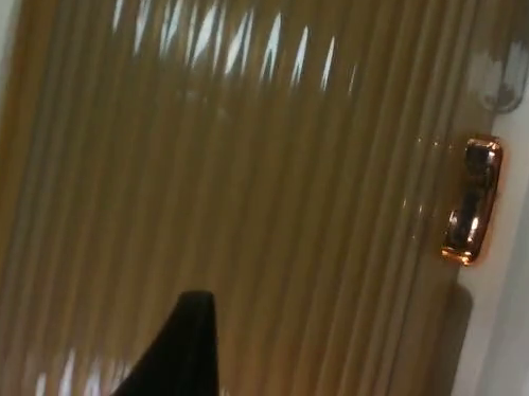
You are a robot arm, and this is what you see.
What's the span of the handle along its longest direction? I need it in metres. No need to be exact. Number only.
0.04
How far does the ribbed amber lid lie from the point of view of this shot? I need it in metres. No need to be exact. Number only.
0.23
What's the distance to the handle from the camera position? I need it in metres. No need to be exact. Number only.
0.22
